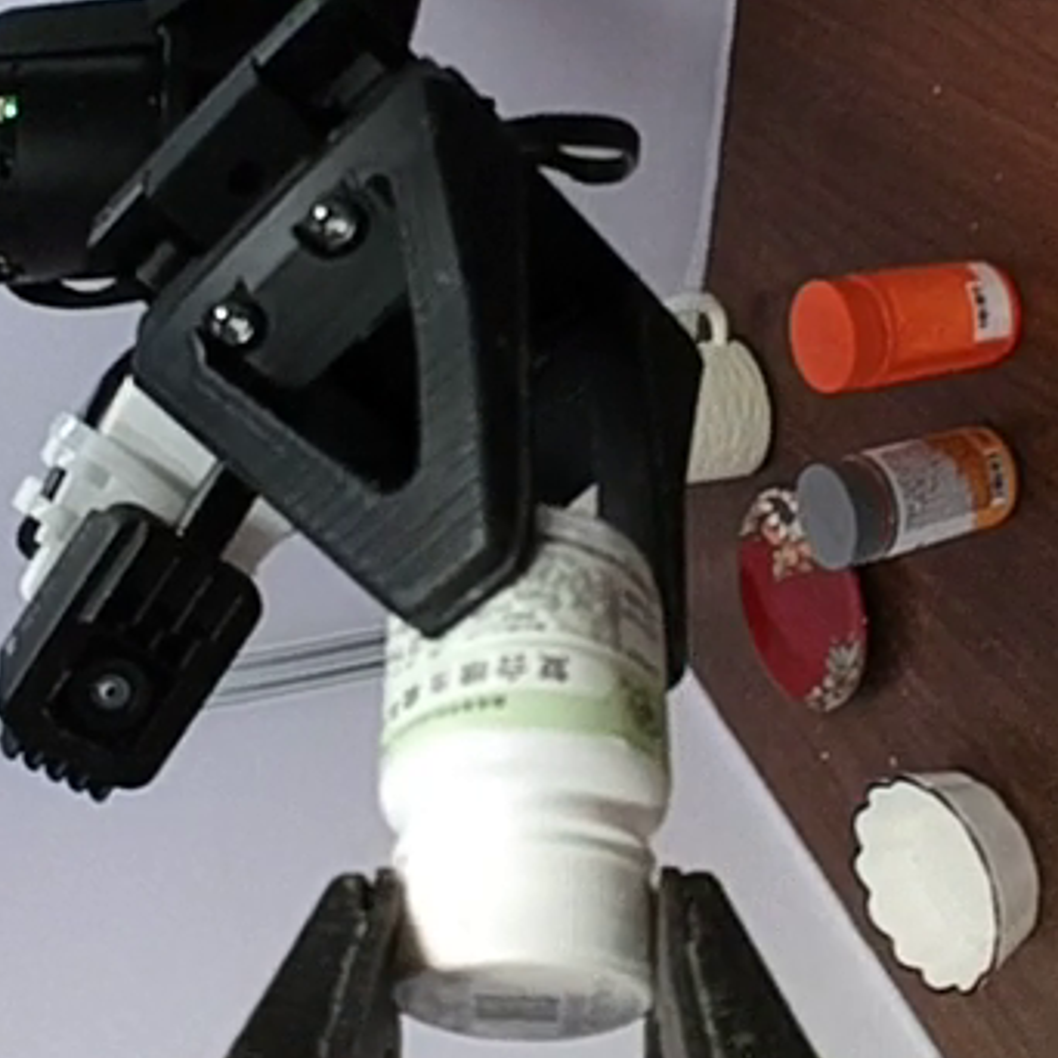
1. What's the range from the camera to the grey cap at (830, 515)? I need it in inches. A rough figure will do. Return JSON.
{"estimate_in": 18}
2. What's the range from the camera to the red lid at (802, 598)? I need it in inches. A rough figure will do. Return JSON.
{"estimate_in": 27}
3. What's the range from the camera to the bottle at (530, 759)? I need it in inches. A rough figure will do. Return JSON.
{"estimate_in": 4}
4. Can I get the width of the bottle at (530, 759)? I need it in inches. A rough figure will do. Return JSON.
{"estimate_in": 1}
